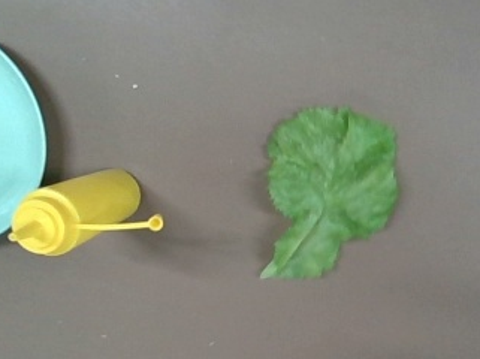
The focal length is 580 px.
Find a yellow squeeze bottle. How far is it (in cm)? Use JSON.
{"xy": [60, 216], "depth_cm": 39.0}
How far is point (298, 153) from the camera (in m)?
0.50
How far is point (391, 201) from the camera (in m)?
0.50
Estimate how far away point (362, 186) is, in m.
0.50
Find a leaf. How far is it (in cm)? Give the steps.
Position in the image: (332, 180)
Edges: (328, 270), (335, 108)
Apparent span = √((335 - 328)² + (270 - 108)²) = 162 px
Actual span ≈ 14.2 cm
Distance from the camera = focal length × actual span / apparent span = 580 × 14.2 / 162 = 50.8 cm
